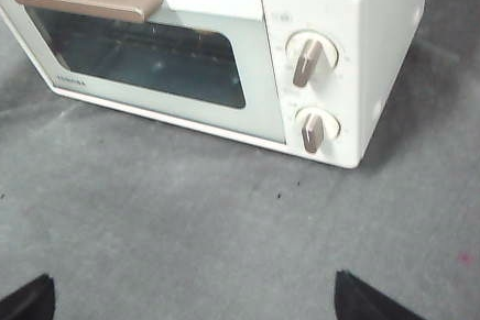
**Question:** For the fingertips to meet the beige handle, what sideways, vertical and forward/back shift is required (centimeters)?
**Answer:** 6.0 left / 5.4 up / 28.4 forward

